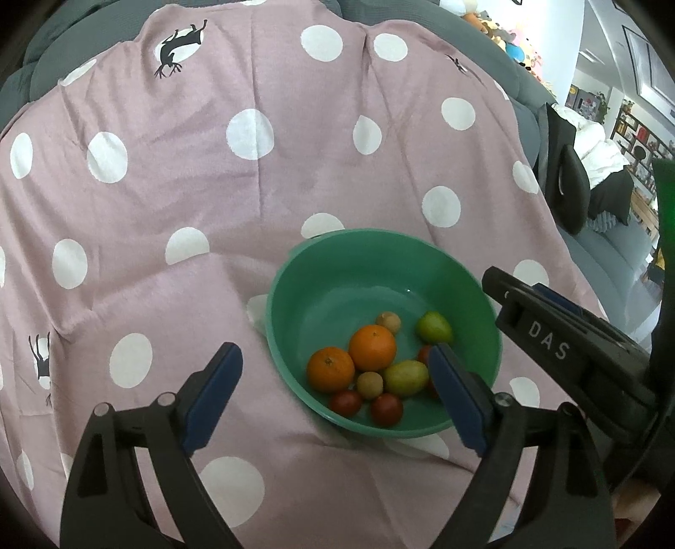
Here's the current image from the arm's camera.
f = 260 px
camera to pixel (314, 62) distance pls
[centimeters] 26.5
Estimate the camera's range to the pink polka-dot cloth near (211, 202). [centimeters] 31.6
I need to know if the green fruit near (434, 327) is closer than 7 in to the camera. no
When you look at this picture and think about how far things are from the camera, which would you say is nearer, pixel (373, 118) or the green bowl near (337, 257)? green bowl near (337, 257)
